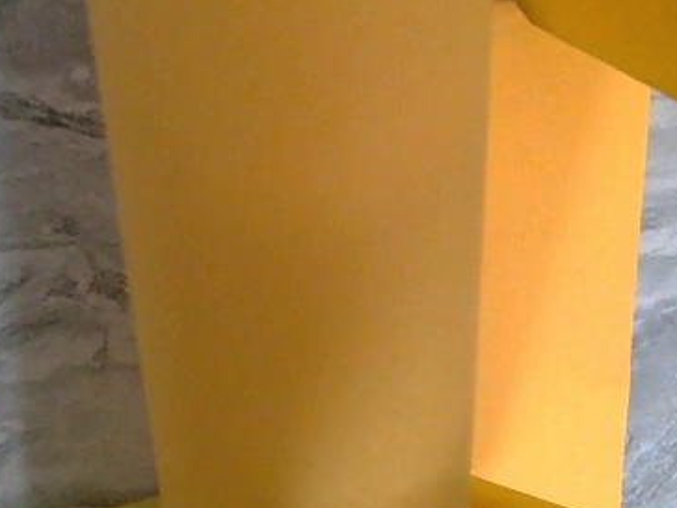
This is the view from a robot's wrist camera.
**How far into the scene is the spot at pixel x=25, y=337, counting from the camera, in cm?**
Approx. 7.2 cm

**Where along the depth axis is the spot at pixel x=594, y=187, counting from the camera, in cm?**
Approx. 9.7 cm

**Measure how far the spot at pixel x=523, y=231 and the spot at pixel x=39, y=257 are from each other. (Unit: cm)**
Approx. 5.8 cm

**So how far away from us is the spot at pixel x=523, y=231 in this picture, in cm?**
Approx. 9.4 cm

